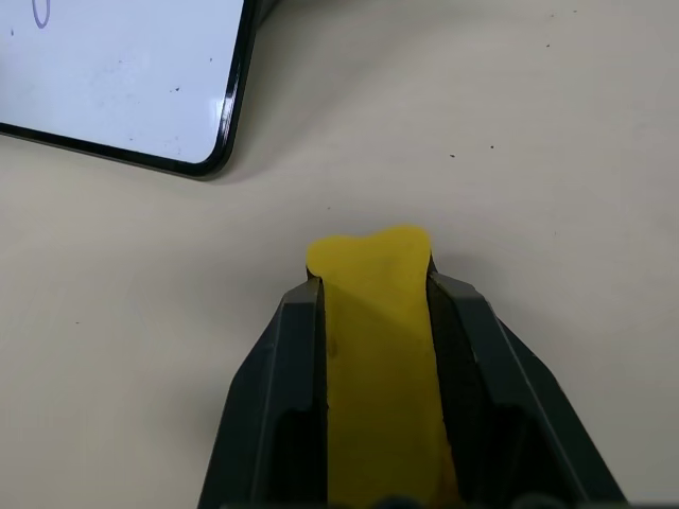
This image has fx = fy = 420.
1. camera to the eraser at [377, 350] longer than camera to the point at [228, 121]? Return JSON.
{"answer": false}
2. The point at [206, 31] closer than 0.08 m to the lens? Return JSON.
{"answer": false}
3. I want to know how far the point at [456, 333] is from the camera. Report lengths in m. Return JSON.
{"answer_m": 0.073}
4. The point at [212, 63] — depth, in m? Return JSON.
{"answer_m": 0.139}
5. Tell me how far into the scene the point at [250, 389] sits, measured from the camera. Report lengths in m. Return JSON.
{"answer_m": 0.065}
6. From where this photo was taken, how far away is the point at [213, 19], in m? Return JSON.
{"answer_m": 0.137}
